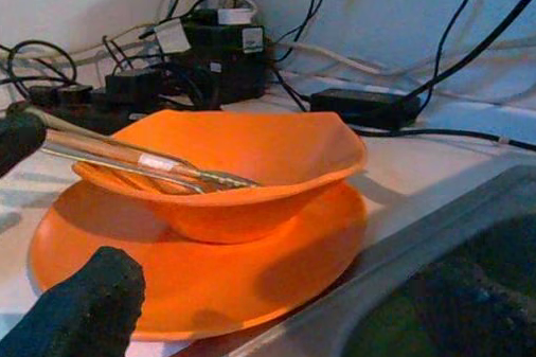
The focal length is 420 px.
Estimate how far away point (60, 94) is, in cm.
57.2
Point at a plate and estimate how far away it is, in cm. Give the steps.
Location: (208, 290)
Endpoints: (30, 259), (351, 262)
Apparent span = sqrt((351 - 30)^2 + (262 - 259)^2) = 321 px
Real span ≈ 19.3 cm
Distance from the camera = focal length * real span / apparent span = 420 * 19.3 / 321 = 25.3 cm
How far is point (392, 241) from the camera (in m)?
0.297
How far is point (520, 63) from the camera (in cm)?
43.6
